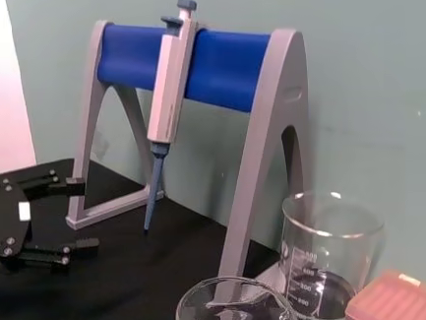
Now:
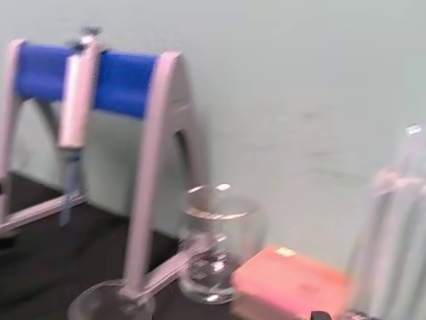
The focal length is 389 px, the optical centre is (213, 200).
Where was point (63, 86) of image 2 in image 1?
[153, 73]
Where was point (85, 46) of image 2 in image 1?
[178, 25]
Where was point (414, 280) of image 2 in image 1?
out of view
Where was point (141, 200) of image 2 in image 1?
[239, 209]
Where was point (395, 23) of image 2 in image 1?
out of view
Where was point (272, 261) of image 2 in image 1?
[393, 292]
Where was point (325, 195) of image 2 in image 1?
out of view
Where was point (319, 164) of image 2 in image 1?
out of view
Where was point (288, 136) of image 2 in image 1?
out of view
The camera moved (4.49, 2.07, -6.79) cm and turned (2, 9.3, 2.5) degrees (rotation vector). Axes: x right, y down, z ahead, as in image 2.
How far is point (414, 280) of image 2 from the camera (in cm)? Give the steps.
Same point in image 1: out of view, so can't triangulate
Depth by eye ≈ 40.5 cm
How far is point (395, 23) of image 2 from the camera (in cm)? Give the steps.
Same point in image 1: out of view, so can't triangulate
Depth by eye ≈ 34.6 cm
